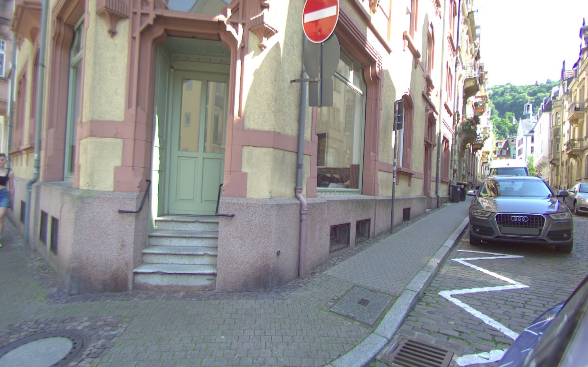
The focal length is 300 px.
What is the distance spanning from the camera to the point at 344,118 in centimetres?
890

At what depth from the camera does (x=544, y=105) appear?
5496 centimetres

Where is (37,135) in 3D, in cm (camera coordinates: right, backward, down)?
(-503, -605, -85)

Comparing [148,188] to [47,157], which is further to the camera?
[47,157]

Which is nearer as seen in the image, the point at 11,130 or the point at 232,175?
the point at 232,175

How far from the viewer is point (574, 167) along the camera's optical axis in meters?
34.2

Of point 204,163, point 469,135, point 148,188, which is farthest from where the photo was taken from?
point 469,135

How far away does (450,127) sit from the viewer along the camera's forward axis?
1638 centimetres

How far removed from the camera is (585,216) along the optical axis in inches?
492

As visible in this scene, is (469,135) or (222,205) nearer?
(222,205)

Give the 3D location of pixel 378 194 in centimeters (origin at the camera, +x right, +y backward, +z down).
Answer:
(209, -720, 32)

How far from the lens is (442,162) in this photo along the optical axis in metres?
16.3

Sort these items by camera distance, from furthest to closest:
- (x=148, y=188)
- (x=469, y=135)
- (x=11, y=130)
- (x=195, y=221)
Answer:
(x=469, y=135) → (x=11, y=130) → (x=195, y=221) → (x=148, y=188)

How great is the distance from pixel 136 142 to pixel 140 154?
0.46 ft

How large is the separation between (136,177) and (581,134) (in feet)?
139

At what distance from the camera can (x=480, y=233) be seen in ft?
21.5

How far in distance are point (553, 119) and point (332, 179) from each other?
58947 millimetres

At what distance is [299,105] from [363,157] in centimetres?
330

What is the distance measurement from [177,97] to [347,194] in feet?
11.8

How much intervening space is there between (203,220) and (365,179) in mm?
4136

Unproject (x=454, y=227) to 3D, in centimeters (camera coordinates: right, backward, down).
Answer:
(461, -851, 129)

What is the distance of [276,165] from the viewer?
3970 mm

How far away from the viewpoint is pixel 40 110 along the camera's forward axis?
6123 mm
